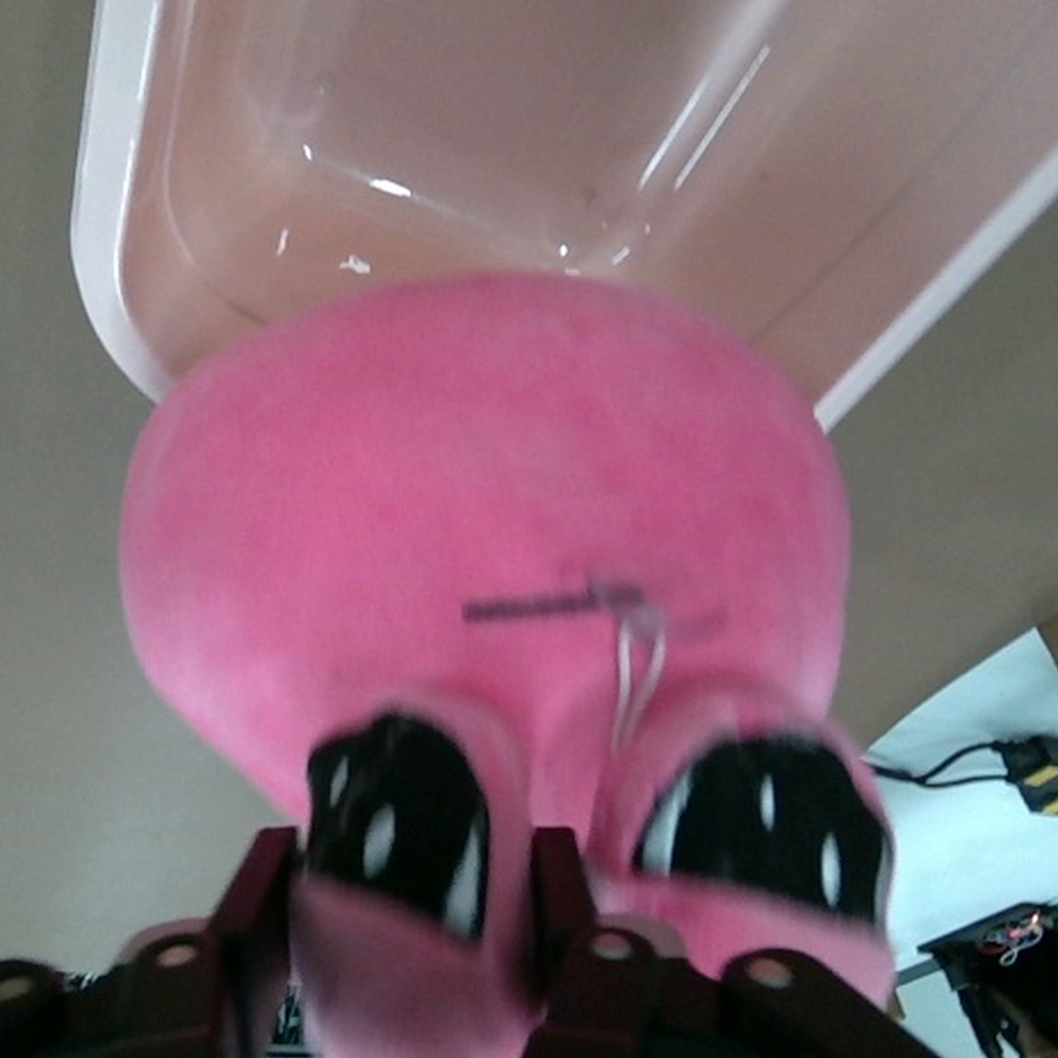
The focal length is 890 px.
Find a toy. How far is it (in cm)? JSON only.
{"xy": [484, 548], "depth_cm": 18.1}
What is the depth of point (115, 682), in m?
0.617
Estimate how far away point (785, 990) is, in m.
0.103
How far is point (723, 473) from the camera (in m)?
0.197
